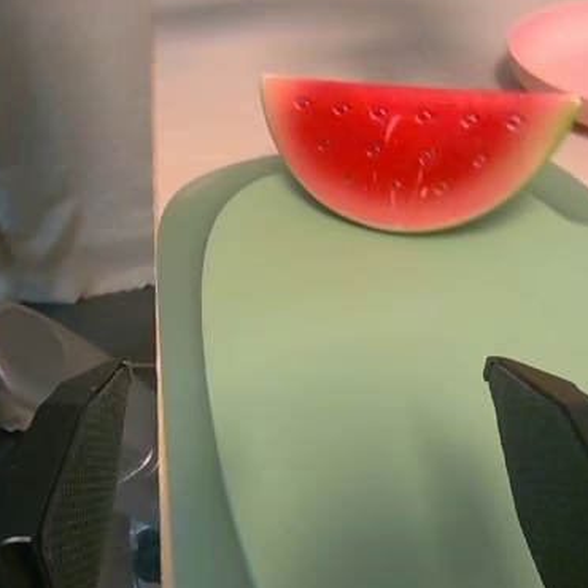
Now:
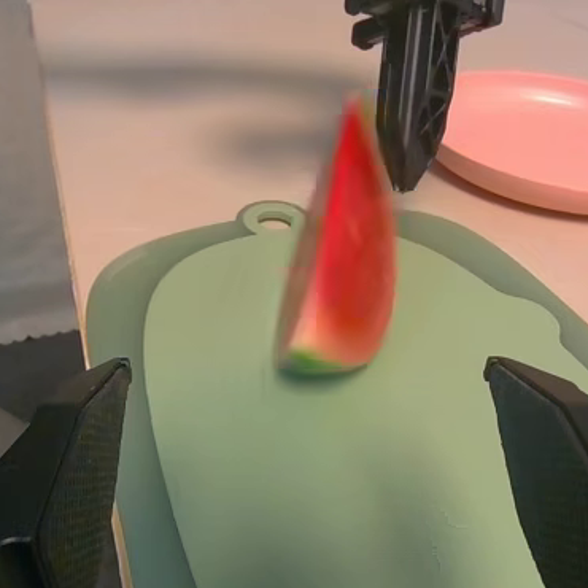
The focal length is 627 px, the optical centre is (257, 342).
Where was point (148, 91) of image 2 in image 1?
[248, 35]
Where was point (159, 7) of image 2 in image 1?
out of view
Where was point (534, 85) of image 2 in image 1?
out of view
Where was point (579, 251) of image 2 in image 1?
out of view
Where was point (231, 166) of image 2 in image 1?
hidden
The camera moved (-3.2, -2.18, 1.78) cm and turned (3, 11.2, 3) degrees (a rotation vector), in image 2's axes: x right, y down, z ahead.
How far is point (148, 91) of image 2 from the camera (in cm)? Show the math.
Match in image 1: (248, 35)
Lens distortion: small
Corrected for the turn = (248, 35) rotated by (-3, -11.2, -3) degrees = (110, 72)
Shift in x = 110 - 148 = -38 px
Pixels from centre = 110 - 257 = -147 px
Depth = (focal length * move right - pixels from centre * move ahead) / shift = (627 * (-3.2) - (-147) * 1.78) / (-38) = (-2006.4 - (-261.66)) / (-38) = -1744.74 / (-38) = 45.9 cm
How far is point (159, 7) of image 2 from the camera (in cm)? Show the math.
Match in image 1: out of view, so can't triangulate
Depth ≈ 59.6 cm
